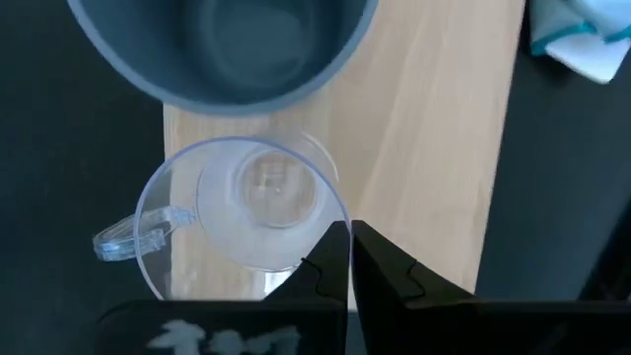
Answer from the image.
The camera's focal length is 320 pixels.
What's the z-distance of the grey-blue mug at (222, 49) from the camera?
17.3cm
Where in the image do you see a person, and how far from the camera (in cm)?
Can't see any person
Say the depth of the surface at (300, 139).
18.6cm
